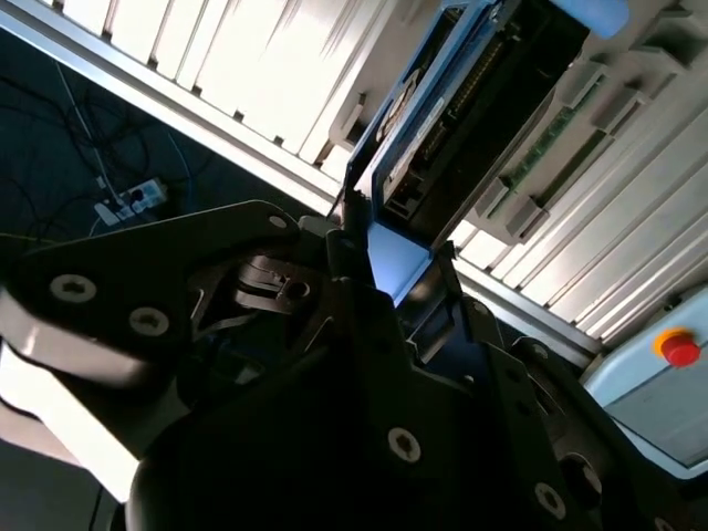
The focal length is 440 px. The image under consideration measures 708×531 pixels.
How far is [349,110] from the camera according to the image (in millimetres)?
364

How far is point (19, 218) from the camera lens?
4.449 ft

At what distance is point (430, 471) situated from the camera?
6.4cm

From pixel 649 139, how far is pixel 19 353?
444mm

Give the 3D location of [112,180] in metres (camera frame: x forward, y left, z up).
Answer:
(1.277, 0.705, 0.243)

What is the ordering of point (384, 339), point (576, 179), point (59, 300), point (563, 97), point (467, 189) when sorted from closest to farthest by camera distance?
point (59, 300) → point (384, 339) → point (467, 189) → point (563, 97) → point (576, 179)

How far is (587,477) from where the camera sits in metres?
0.095

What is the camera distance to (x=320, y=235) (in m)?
0.122

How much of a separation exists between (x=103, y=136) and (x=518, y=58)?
1357mm

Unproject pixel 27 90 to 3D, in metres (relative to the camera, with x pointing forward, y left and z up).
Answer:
(1.164, 0.874, 0.466)

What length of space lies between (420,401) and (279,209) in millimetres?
62

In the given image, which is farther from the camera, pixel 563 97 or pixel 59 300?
pixel 563 97

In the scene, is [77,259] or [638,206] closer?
[77,259]

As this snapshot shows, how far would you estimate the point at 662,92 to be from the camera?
348 millimetres

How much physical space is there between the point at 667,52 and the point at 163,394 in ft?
1.223

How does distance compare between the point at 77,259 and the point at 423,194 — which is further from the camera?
the point at 423,194

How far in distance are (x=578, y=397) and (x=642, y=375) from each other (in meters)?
0.430

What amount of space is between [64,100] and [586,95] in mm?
1314

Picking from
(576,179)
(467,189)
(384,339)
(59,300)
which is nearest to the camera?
(59,300)

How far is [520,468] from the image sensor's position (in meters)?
0.071

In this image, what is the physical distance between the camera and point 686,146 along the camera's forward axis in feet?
1.211

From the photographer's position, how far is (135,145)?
1.224m

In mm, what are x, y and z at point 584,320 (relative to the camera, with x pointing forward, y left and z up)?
(462, -247, -60)
